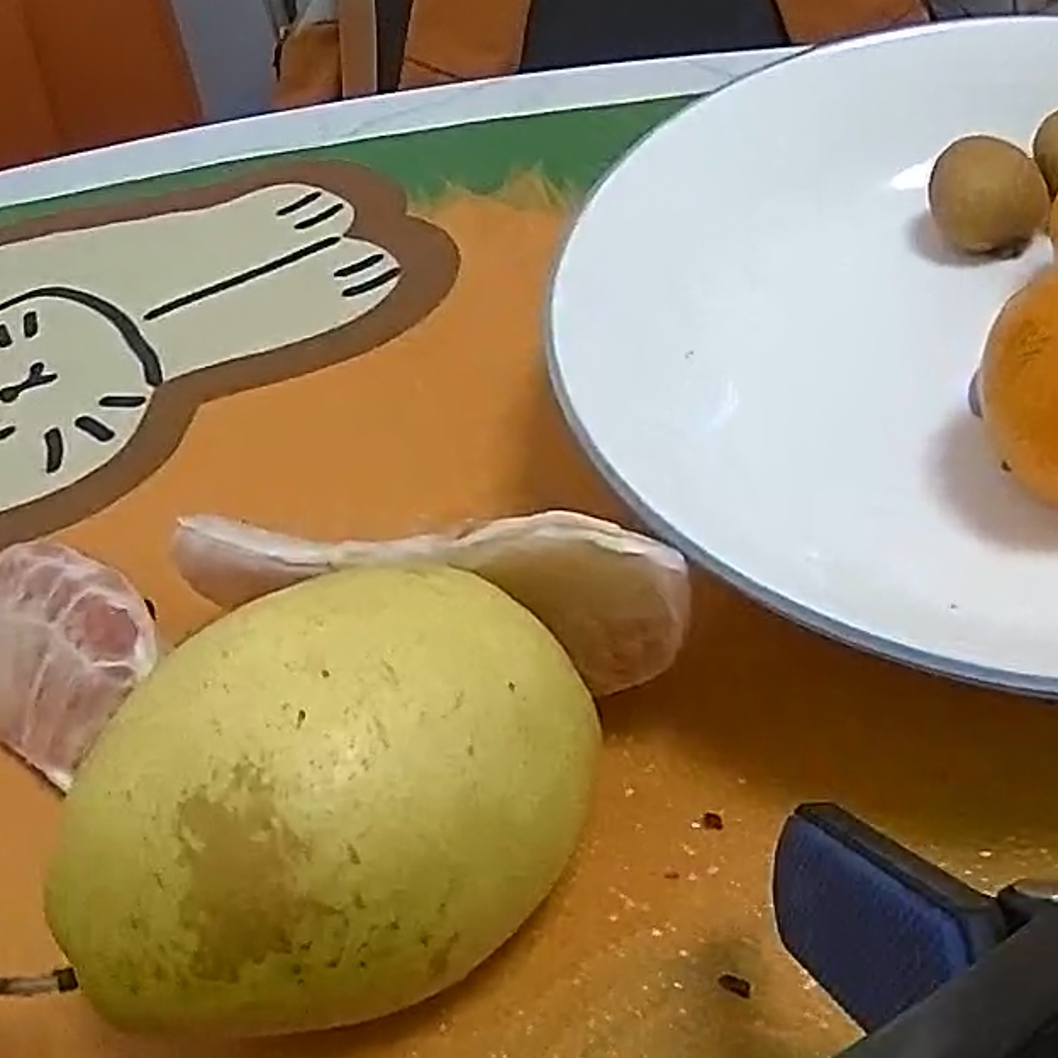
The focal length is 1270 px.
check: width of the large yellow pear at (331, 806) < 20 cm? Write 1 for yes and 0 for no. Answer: 1
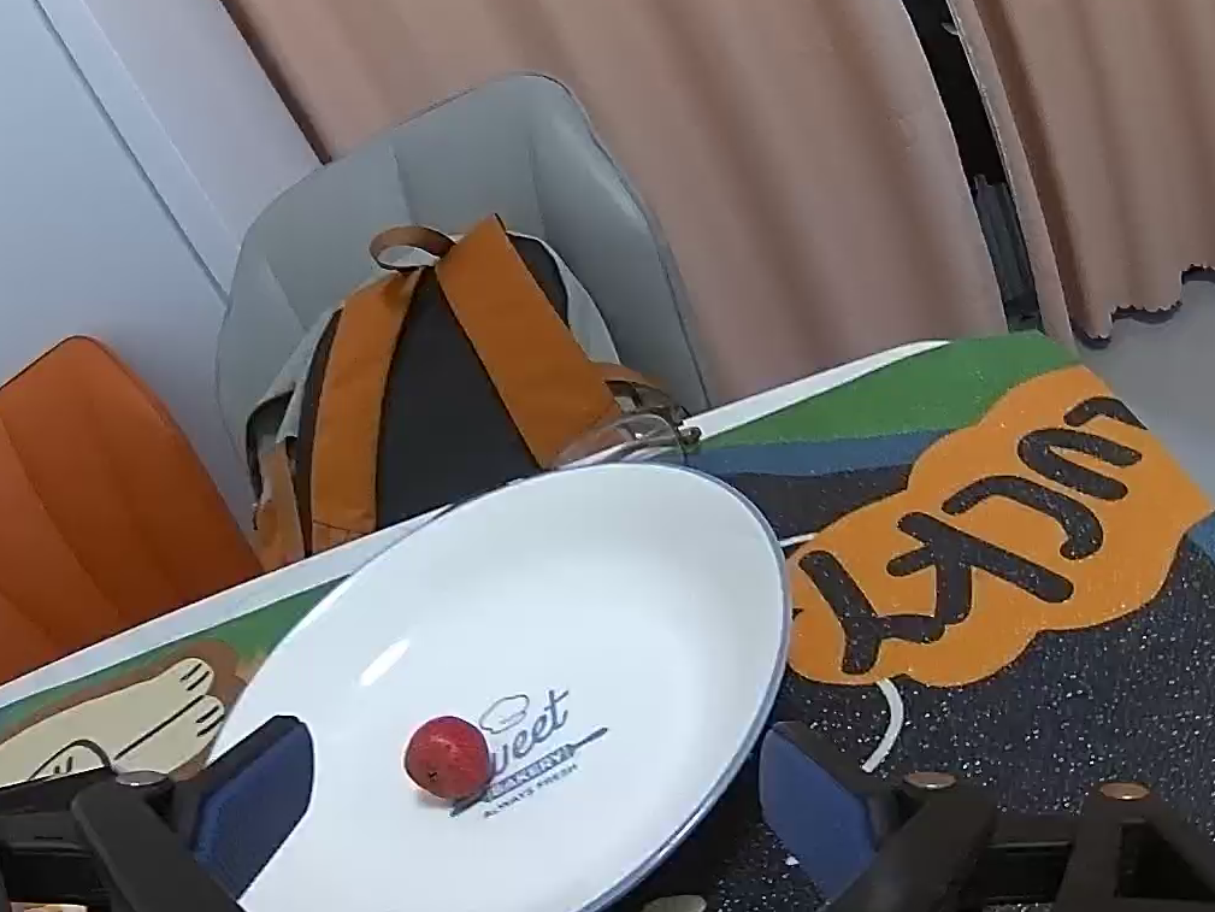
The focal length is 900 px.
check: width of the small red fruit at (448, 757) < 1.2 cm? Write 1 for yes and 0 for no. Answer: 0
